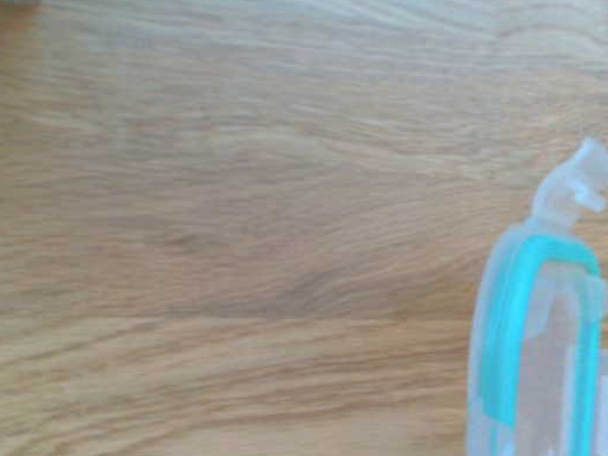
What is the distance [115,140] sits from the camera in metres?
0.204

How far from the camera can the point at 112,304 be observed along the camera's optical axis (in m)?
0.204

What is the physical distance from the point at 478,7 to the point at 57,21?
0.472 ft

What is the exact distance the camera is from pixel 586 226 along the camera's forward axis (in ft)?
0.882

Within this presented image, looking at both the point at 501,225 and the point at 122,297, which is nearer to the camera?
the point at 122,297

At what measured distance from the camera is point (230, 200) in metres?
0.217

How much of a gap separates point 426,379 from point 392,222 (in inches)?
2.17

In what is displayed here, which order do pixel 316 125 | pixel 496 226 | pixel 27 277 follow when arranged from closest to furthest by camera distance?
pixel 27 277, pixel 316 125, pixel 496 226

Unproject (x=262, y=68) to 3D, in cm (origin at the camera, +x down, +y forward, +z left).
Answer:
(-5.0, 22.0, 1.3)

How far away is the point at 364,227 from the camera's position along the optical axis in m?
0.234

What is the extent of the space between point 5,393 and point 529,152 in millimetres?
191

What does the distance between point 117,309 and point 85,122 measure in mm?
54

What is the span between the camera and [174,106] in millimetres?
210

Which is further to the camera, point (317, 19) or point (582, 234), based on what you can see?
point (582, 234)

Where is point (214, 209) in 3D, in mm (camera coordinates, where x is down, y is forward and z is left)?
(-6, 215, 27)

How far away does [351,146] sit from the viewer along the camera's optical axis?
0.761ft

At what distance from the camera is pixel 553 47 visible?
10.39 inches

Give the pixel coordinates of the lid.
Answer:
(536, 360)
